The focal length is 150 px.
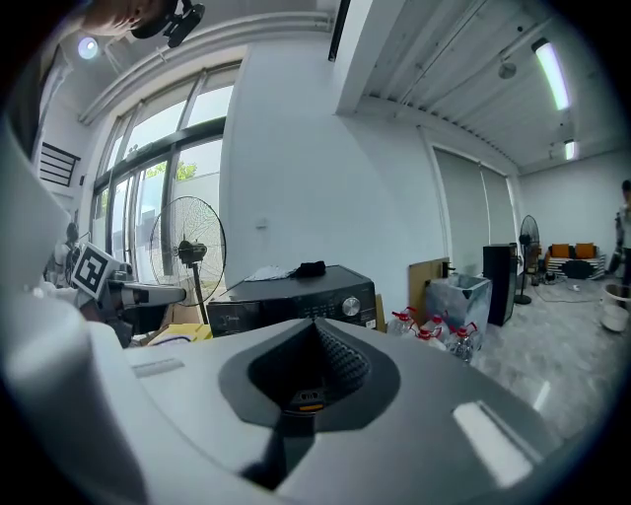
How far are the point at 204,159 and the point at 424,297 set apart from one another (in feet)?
9.946

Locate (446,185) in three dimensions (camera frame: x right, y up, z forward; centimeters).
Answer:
(182.2, 87.0, 162.3)

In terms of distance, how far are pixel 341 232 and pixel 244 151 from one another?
1193mm

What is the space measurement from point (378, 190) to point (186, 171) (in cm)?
229.4

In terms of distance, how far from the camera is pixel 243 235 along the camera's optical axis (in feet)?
3.915

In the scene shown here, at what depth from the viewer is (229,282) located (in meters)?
1.171

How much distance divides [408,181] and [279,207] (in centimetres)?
135.4

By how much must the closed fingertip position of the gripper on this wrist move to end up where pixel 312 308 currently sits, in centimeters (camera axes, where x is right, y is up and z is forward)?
(-0.8, -14.2, 35.3)

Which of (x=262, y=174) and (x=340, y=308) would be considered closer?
(x=340, y=308)

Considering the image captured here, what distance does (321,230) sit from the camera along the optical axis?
126.8 centimetres

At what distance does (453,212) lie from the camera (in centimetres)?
162.7

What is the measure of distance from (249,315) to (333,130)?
1.680 metres

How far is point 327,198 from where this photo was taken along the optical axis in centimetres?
127.2

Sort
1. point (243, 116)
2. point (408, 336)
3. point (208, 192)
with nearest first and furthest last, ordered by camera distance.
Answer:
1. point (408, 336)
2. point (243, 116)
3. point (208, 192)

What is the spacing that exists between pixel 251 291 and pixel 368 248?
1.065 metres

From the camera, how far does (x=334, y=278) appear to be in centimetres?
63.1

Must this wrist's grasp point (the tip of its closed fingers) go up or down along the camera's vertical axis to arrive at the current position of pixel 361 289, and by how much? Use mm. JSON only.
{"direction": "down", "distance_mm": 91}

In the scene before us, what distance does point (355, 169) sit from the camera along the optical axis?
1.302 m

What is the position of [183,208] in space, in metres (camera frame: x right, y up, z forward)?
(-0.973, 0.286, 0.862)

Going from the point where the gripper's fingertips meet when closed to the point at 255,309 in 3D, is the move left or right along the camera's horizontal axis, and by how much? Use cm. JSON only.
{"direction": "left", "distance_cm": 18.6}

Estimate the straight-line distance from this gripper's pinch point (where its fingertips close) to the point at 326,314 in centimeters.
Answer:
39.6

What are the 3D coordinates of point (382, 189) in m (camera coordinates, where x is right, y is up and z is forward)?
(0.635, 0.562, 1.332)

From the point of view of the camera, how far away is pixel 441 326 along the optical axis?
89.8cm

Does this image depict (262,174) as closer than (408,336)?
No

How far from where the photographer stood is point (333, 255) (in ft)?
4.194

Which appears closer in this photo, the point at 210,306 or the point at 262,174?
the point at 210,306

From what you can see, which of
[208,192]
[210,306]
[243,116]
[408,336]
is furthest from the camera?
[208,192]
